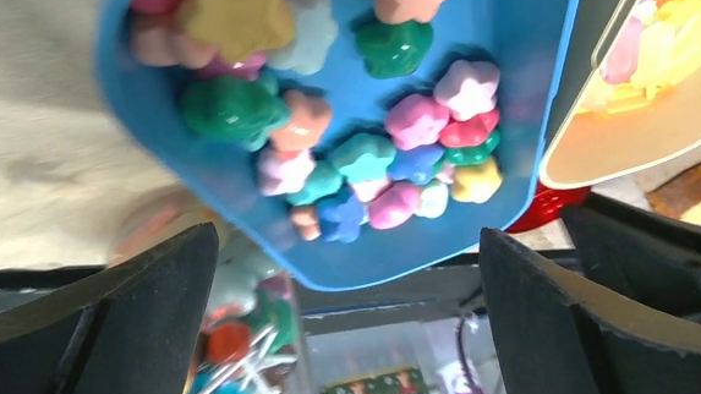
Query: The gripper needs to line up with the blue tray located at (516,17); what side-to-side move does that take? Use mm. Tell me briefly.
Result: 51 millimetres right, more or less.
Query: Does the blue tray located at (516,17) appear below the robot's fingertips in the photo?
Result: No.
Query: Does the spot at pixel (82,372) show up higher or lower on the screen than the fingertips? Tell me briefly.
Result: In the shot, the spot at pixel (82,372) appears lower than the fingertips.
